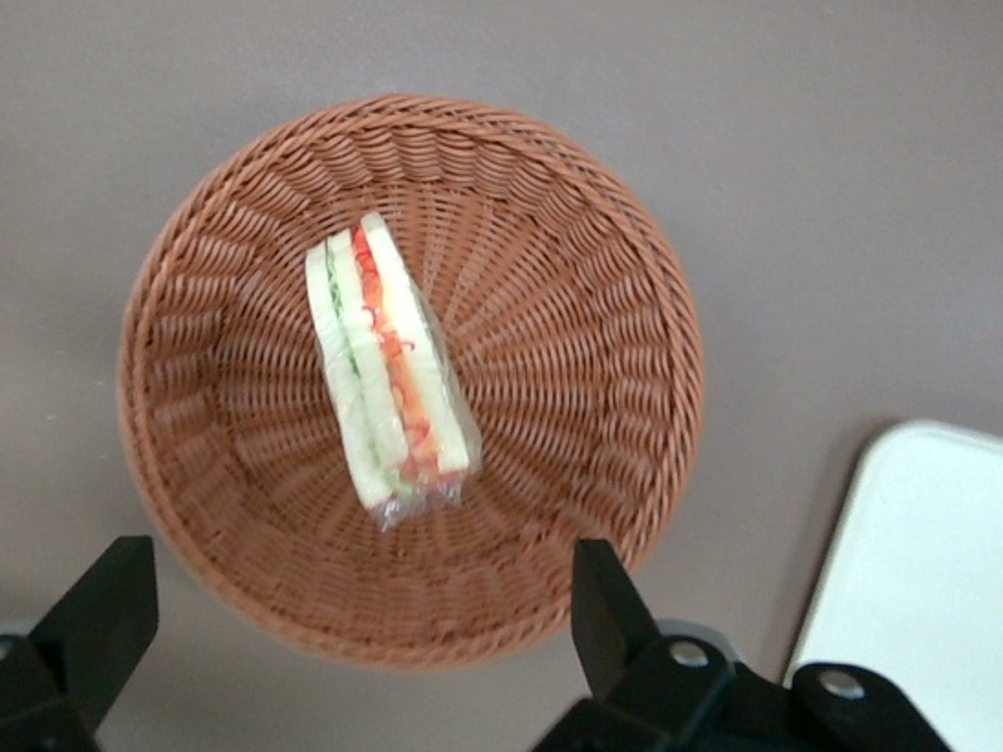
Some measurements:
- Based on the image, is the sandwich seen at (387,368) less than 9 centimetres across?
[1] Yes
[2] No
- [1] Yes
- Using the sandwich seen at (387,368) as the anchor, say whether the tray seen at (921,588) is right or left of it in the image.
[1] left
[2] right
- [2] right
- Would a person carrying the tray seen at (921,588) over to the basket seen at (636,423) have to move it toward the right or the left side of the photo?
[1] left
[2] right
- [1] left
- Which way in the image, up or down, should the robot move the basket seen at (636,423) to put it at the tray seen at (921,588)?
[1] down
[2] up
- [1] down
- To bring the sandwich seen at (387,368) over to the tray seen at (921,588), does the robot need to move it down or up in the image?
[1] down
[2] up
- [1] down
